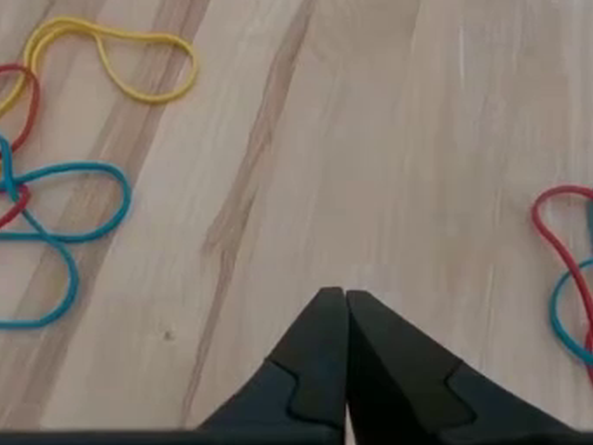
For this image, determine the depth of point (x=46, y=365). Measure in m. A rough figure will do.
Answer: ~0.19 m
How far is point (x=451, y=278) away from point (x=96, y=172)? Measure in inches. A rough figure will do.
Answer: ~6 in
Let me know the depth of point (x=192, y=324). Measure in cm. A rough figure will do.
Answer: ~20 cm
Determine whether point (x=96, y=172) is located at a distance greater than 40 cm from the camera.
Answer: nope
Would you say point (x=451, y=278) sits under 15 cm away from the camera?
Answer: nope
